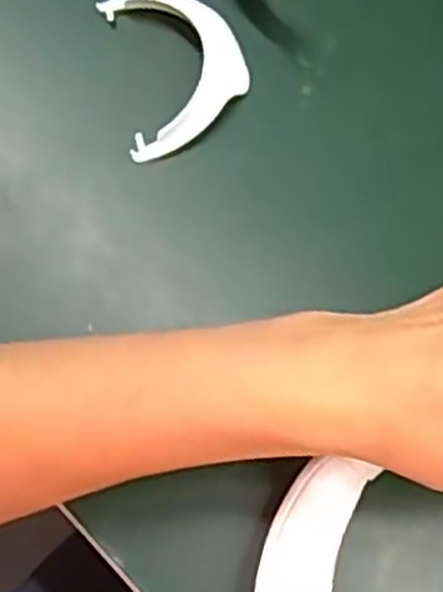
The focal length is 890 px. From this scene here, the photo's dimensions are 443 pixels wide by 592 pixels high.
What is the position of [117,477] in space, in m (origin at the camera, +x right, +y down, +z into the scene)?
(-0.031, 0.054, 0.259)

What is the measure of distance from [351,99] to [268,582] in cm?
19.1

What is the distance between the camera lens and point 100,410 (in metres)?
0.249

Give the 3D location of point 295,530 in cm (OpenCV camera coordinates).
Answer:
(2.4, 7.5, 28.0)

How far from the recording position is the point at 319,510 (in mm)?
283

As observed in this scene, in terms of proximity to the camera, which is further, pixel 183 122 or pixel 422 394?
pixel 183 122

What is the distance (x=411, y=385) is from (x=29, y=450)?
0.108 metres

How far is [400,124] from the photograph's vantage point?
35.9 cm

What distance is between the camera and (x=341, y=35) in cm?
36.7

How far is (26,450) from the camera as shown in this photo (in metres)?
0.251

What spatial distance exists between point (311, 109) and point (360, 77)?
2.3cm

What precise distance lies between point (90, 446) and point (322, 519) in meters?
0.083

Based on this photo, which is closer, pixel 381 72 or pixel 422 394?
pixel 422 394

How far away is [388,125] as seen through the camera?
35.9cm

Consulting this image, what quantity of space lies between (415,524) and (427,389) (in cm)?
10.6

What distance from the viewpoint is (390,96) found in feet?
1.181

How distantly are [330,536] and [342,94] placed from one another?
0.572 ft

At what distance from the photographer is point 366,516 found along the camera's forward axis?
0.316 meters

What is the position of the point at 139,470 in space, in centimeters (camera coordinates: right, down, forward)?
(-2.4, 5.1, 25.7)

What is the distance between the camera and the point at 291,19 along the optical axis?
0.369m
